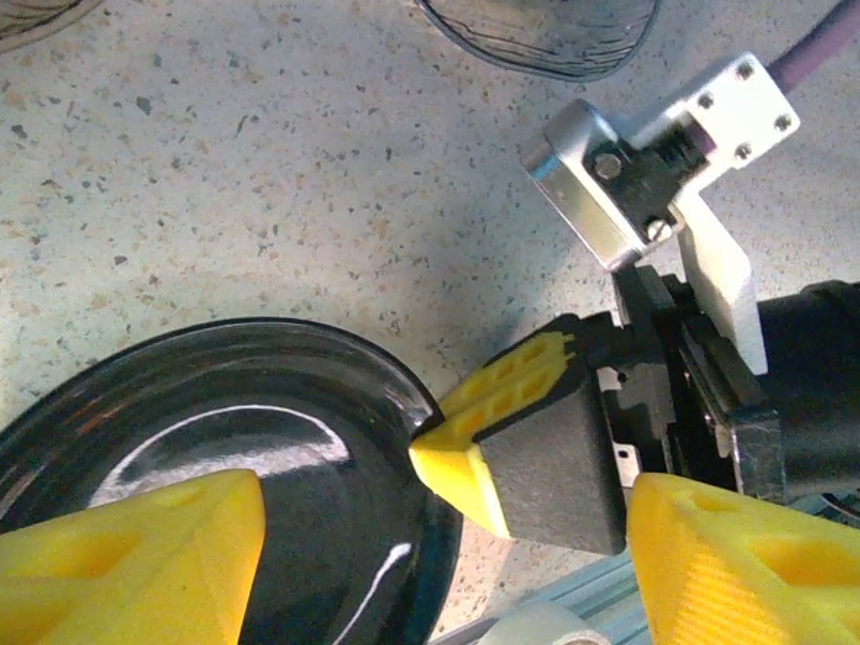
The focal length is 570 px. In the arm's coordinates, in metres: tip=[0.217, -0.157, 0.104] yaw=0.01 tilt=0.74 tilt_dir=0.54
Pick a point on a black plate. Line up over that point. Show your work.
Black plate: at (292, 400)
Spot straight below the gripper: (258, 386)
Error right in the image ≈ 0.011 m
Error up in the image ≈ -0.006 m
Image right, in the arm's axes = (cos(yaw), sin(yaw)) = (cos(0.01), sin(0.01)) = (1.000, 0.010)
Image up, in the arm's axes = (-sin(yaw), cos(yaw)) = (-0.010, 1.000)
Move = error right × image right + error up × image up = 0.011 × (1.000, 0.010) + (-0.006) × (-0.010, 1.000) = (0.011, -0.006) m
New position = tip + move = (0.217, -0.157) + (0.011, -0.006) = (0.228, -0.163) m
Length of the move = √(0.011² + (-0.006)²) = 0.013 m
Lined up already (within 0.02 m)? 0.013 < 0.02, so yes
